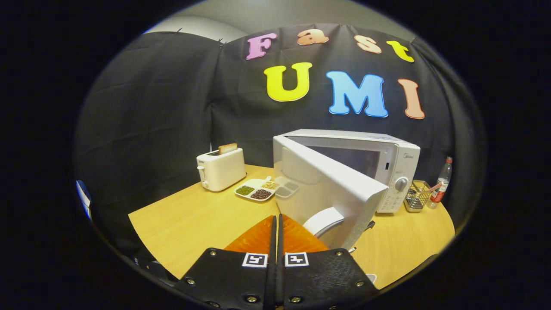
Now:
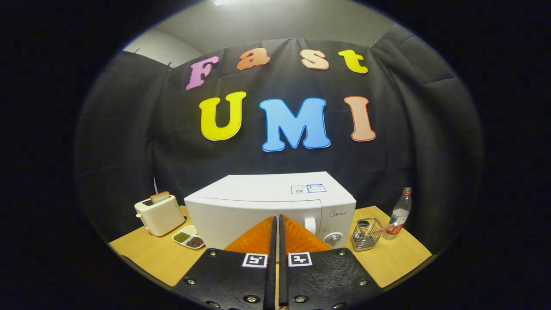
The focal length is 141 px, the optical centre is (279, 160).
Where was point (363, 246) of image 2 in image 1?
[414, 207]
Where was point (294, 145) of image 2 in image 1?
[357, 111]
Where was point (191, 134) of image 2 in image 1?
[255, 97]
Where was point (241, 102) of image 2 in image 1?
[308, 71]
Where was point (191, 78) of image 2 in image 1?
[250, 50]
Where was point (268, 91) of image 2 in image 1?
[332, 65]
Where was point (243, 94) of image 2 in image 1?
[309, 64]
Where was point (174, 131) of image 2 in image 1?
[237, 94]
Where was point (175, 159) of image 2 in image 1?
[237, 120]
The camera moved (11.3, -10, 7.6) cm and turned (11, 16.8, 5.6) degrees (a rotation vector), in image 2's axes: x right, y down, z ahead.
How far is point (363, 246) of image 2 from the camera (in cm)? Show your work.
Match in image 1: (414, 207)
Lens distortion: too large to triangulate
Depth ≈ 27.7 cm
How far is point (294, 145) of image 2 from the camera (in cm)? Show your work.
Match in image 1: (357, 111)
Lens distortion: too large to triangulate
Depth ≈ 67.3 cm
